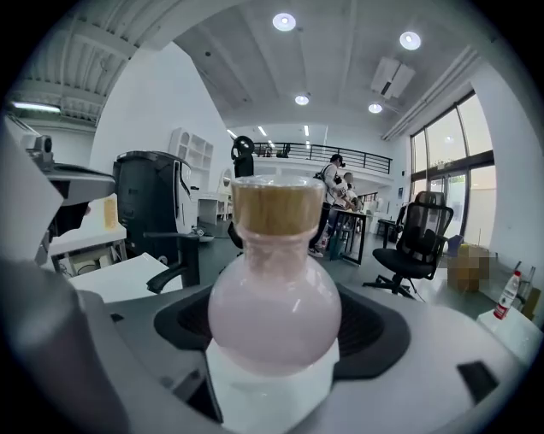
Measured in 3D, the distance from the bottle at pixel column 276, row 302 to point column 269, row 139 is 7.08 metres.
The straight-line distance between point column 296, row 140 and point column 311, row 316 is 6.78 metres.
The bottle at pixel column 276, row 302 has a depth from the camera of 0.05 metres.
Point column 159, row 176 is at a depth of 0.86 metres.
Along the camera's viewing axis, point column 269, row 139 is 5.94 metres out.
